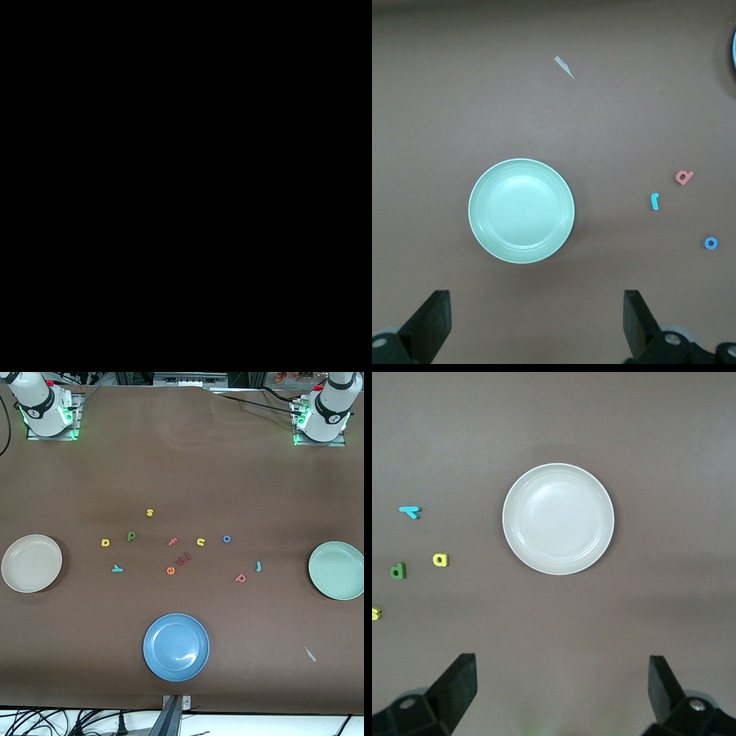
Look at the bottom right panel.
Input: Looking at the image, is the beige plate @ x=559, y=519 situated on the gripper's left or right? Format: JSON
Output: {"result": "left"}
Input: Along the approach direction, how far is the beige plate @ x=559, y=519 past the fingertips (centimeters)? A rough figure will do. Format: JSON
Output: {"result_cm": 39}
